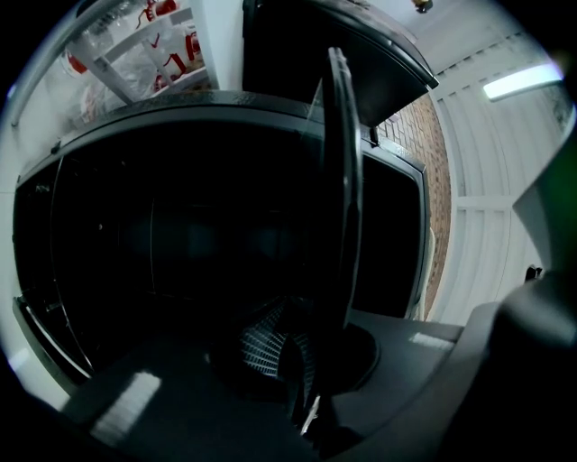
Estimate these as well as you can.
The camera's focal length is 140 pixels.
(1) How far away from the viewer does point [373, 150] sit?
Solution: 10.2 centimeters
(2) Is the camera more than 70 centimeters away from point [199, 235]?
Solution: no
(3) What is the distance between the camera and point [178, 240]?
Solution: 32.2 centimeters
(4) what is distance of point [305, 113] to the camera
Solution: 8.7 centimeters
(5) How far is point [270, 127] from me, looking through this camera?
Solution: 8.3 centimeters
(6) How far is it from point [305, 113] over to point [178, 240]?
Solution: 42.0 centimeters
